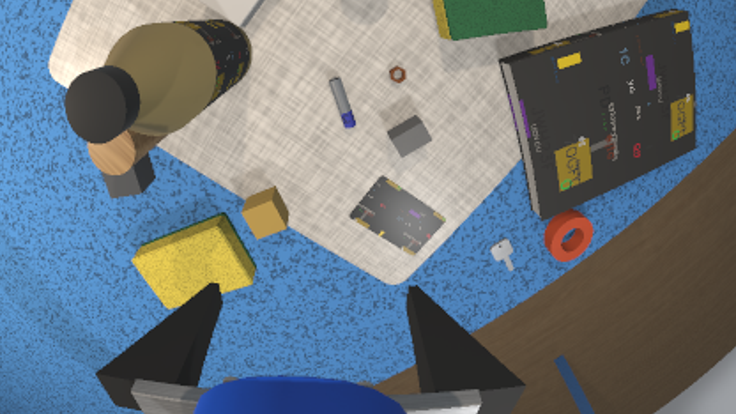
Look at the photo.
Question: What left/right and up/down correction puts the battery dead ahead of the jaws? No need to be exact. Don't use digits.
Answer: Fourteen millimetres right; thirty-seven millimetres up

Question: Along the tool's pointing axis, how far past the tip is pixel 375,269? No need to be exact. Don't use digits.
Answer: Two hundred nine millimetres

Question: What advance is still needed to bring the fingertips level with the card? No need to be exact. Don't use digits.
Answer: Two hundred nine millimetres

Question: Measure how far the cube at 131,179 is from the gripper's fingertips. No need to be exact. Don't use digits.
Answer: Two hundred forty-one millimetres

Question: Quick one: is the bottle at 160,78 leftward of the tool tip?
Answer: Yes

Question: Up-down offset from the TCP line to the block at 409,135, per the wrist camera? No need to be exact. Don't use digits.
Answer: Thirteen millimetres up

Question: Which do the jaws come closer to, the block at 266,213 or pixel 50,156?
Answer: The block at 266,213

Question: is the gripper right of the card
Answer: No

